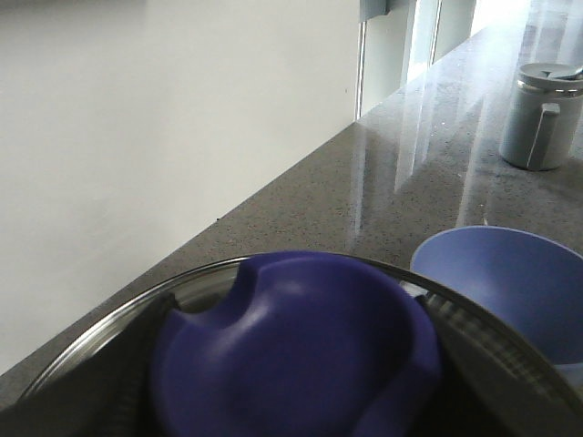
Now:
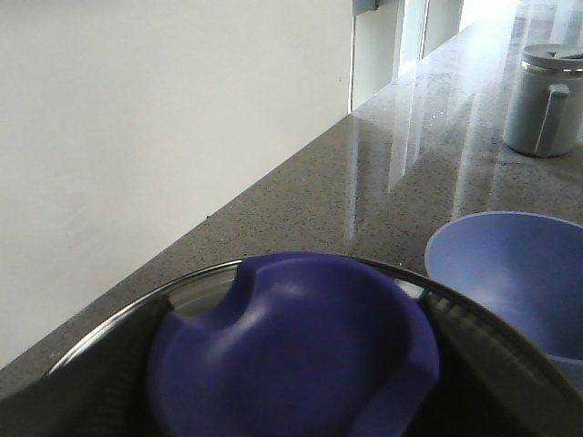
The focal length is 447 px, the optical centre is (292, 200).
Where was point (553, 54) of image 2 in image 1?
[547, 73]
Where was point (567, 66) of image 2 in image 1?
[560, 87]
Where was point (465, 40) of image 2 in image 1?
[472, 48]
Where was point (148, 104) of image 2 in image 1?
[167, 118]
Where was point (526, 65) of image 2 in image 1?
[522, 83]
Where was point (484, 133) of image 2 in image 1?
[481, 145]
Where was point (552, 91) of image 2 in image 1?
[544, 110]
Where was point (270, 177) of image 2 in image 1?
[276, 182]
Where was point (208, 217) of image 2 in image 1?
[218, 219]
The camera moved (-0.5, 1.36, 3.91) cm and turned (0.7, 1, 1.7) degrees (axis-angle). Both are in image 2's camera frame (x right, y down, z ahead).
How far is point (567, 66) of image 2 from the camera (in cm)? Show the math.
Match in image 1: (560, 87)
Lens distortion: small
Corrected for the turn = (560, 87) rotated by (-0.7, -1, -1.7) degrees = (545, 86)
Parallax in x = 545 - 567 = -22 px
Pixels from centre = 545 - 292 = 253 px
Depth = (focal length · move right - pixels from centre · move ahead) / parallax = (447 · (-0.5) - 253 · 3.91) / (-22) = (-223.5 - 989.23) / (-22) = -1212.73 / (-22) = 55.1 cm
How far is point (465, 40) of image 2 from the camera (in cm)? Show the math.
Match in image 1: (472, 48)
Lens distortion: small
Corrected for the turn = (472, 48) rotated by (-0.7, -1, -1.7) degrees = (458, 50)
Parallax in y = 50 - 40 = 10 px
Pixels from centre = 50 - 200 = -150 px
Depth = (focal length · move down - pixels from centre · move ahead) / parallax = (447 · 1.36 - (-150) · 3.91) / 10 = (607.92 - (-586.5)) / 10 = 1194.42 / 10 = 119.4 cm
